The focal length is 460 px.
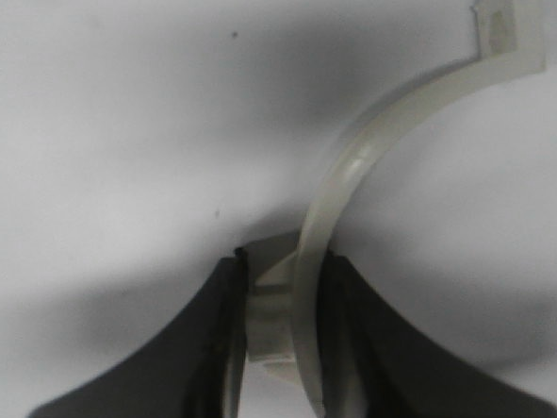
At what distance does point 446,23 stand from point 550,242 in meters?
0.07

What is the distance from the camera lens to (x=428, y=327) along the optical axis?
5.23 inches

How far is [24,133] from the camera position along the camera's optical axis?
119 mm

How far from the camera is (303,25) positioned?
0.379ft

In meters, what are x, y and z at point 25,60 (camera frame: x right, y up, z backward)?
(-0.064, 0.037, -0.116)

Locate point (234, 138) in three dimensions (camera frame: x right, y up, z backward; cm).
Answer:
(-1.2, 1.9, -12.1)

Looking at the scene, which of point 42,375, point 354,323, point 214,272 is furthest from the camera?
point 42,375

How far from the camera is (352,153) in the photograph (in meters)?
0.11

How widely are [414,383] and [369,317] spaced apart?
22 mm

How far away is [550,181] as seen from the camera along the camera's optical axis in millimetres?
126

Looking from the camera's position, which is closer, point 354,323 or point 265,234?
point 354,323

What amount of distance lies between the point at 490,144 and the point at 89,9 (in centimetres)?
10.9

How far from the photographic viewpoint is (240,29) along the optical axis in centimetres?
11.6

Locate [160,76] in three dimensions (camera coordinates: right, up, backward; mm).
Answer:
(-30, 34, -117)

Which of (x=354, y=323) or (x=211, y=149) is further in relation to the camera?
(x=211, y=149)

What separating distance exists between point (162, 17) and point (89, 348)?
0.09m

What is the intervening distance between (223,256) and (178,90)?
0.150 feet

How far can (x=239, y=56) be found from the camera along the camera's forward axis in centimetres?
11.7

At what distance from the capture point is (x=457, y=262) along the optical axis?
0.425ft

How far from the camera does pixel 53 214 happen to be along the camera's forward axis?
0.405 feet

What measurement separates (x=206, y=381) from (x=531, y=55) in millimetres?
97

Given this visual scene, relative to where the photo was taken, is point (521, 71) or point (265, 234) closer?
point (521, 71)

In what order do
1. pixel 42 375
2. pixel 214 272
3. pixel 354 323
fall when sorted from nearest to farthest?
1. pixel 354 323
2. pixel 214 272
3. pixel 42 375
